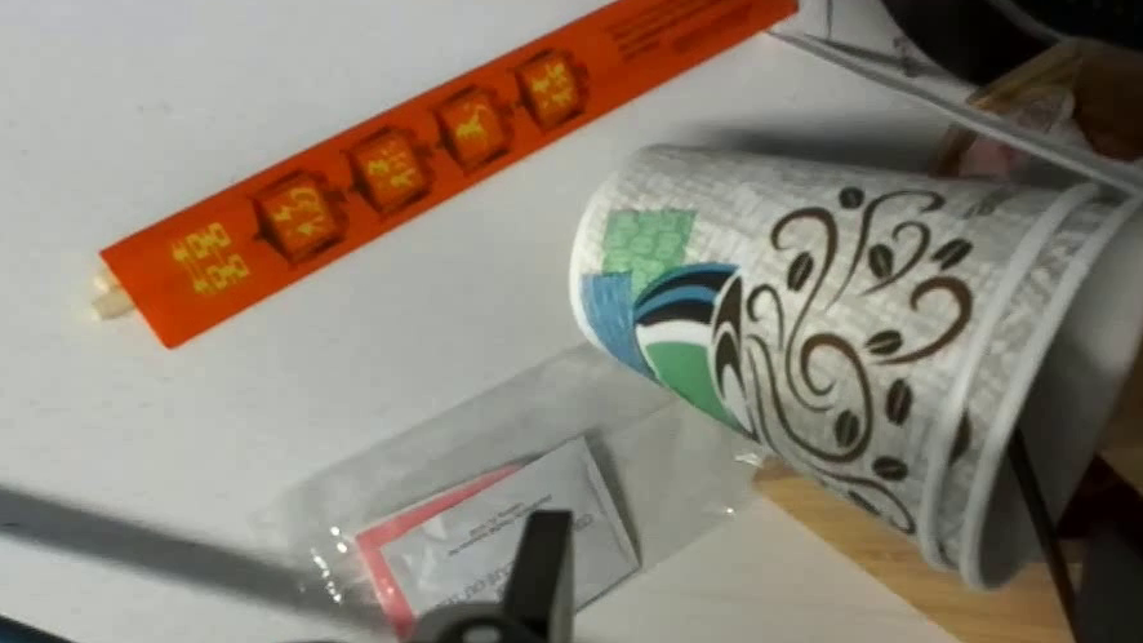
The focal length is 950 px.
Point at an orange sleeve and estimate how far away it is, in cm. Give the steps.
Position in the image: (445, 165)
Opposite edges: (420, 94), (466, 190)
Apparent size = sqrt((466 - 420)^2 + (190 - 94)^2) = 106 px
True size ≈ 2.8 cm
Depth = focal length * true size / apparent size = 950 * 2.8 / 106 = 25.1 cm
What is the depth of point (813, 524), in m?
0.301
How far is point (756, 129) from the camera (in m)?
0.309
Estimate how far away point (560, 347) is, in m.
0.276
